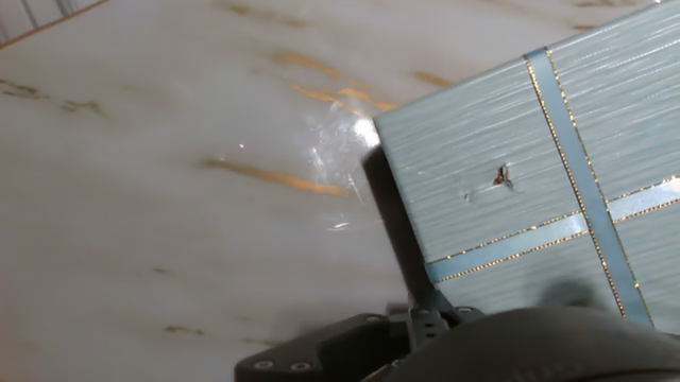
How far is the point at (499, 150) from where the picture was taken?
Around 0.210 m

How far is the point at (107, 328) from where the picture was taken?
Around 0.278 m

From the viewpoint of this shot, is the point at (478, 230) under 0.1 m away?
No

